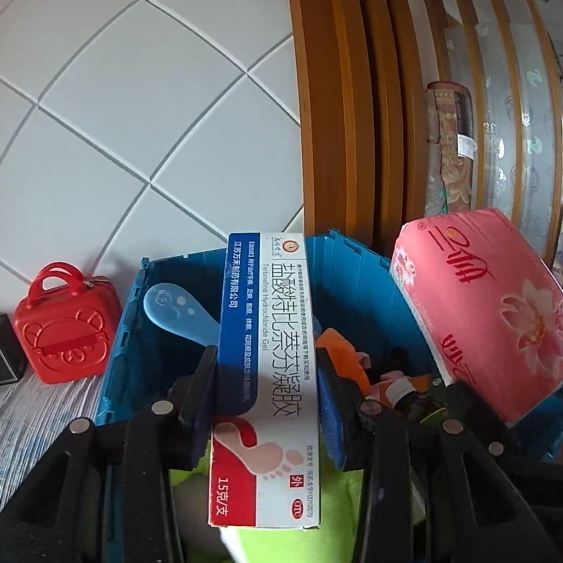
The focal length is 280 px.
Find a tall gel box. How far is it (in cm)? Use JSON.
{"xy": [267, 362], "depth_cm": 9.4}
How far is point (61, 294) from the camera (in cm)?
50.9
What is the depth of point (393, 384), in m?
0.225
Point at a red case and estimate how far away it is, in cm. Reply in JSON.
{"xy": [65, 332], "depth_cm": 50.0}
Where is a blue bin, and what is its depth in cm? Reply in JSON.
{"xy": [357, 275], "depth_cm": 47.0}
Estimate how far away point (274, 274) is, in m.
0.115
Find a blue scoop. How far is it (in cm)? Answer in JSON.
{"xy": [177, 314], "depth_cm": 27.0}
